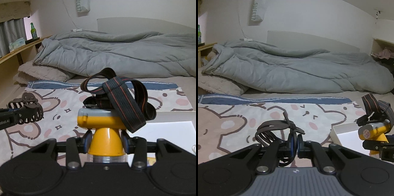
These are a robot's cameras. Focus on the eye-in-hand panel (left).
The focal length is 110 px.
Can you tell how far the cartoon blanket @ (59, 108) is from the camera? Answer in a sentence.

The cartoon blanket @ (59, 108) is at a depth of 50.8 cm.

Can you tell how far the surface at (37, 79) is from the camera? Answer in a sentence.

The surface at (37, 79) is at a depth of 69.7 cm.

Can you tell how far the yellow headlamp @ (103, 126) is from the camera? Answer in a sentence.

The yellow headlamp @ (103, 126) is at a depth of 11.6 cm.

Can you tell how far the surface at (160, 44) is from the camera? Answer in a sentence.

The surface at (160, 44) is at a depth of 69.9 cm.

Can you tell how far the surface at (76, 49) is from the camera? Answer in a sentence.

The surface at (76, 49) is at a depth of 73.9 cm.

Can you tell how far the surface at (168, 100) is from the camera? Answer in a sentence.

The surface at (168, 100) is at a depth of 43.0 cm.

is the surface at (29, 137) nearer to camera compared to the surface at (166, 35)
True or false?

true

